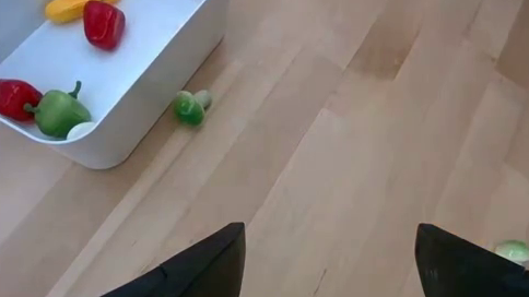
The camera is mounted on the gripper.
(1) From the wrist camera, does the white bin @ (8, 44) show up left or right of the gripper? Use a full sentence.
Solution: To center on the white bin, the arm must translate left.
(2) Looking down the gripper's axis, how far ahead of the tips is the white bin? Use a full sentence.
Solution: Measured along the approach axis, the fingertips are short of the white bin by 199 mm.
